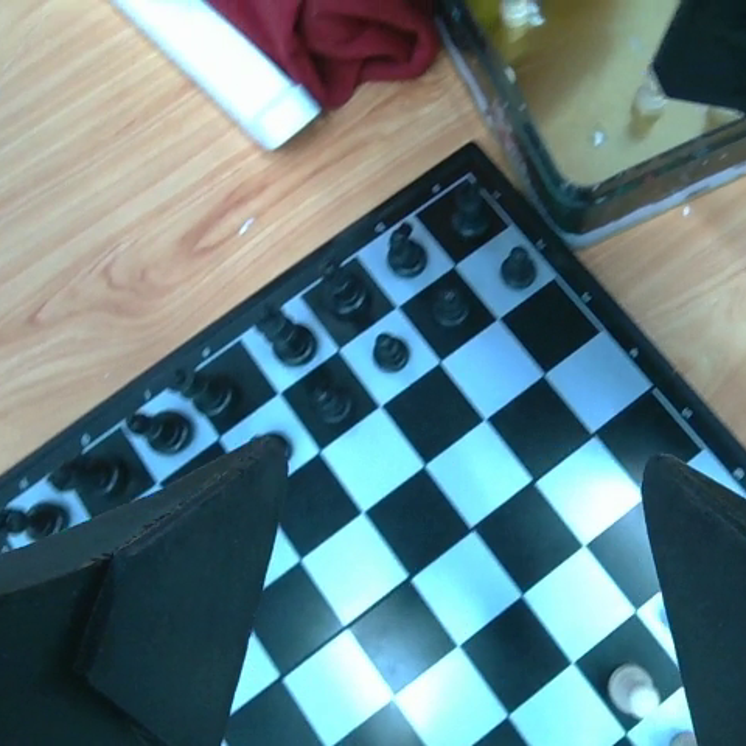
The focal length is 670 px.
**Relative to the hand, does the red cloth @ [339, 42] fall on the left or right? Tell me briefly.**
Left, no doubt.

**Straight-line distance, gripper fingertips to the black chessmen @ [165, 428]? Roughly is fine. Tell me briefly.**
roughly 18 cm

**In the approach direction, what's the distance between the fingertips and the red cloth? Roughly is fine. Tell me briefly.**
23 cm or so.

